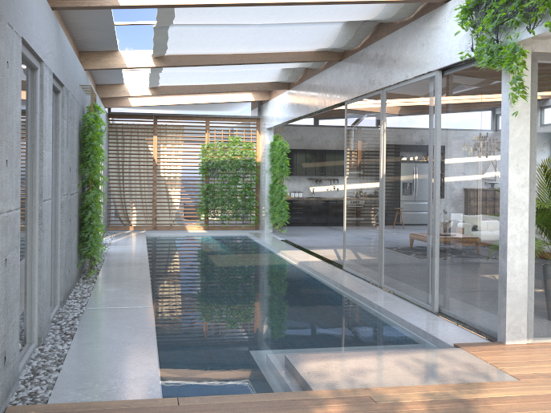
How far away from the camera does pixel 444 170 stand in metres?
7.95

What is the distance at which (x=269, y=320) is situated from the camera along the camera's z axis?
25.7 ft

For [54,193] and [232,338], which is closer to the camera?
[232,338]

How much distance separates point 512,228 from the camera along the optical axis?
21.0 ft

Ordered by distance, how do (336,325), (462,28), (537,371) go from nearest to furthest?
1. (537,371)
2. (462,28)
3. (336,325)

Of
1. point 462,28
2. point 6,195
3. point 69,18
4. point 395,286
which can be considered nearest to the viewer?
point 6,195

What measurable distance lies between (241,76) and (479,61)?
8.15 meters

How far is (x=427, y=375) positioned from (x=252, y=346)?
184cm

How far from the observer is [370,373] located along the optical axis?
5497 mm

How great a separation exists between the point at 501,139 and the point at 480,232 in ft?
3.50

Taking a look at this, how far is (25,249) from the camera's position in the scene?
579 cm

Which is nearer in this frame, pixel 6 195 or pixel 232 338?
pixel 6 195

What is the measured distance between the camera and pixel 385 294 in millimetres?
9236

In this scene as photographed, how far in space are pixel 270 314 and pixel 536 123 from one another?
3577mm

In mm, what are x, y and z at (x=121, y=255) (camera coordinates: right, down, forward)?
(-2826, 895, 13131)

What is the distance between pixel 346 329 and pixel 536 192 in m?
2.35

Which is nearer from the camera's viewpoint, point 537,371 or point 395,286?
point 537,371

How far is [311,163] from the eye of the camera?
21292 mm

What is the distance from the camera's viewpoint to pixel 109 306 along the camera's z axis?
320 inches

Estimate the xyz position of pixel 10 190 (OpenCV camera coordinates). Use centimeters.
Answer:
(-174, -11, 469)

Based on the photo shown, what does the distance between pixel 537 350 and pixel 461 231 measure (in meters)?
1.66

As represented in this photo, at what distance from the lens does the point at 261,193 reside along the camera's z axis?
19.3 metres

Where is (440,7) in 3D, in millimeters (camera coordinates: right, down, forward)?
(1832, -2205, 7795)
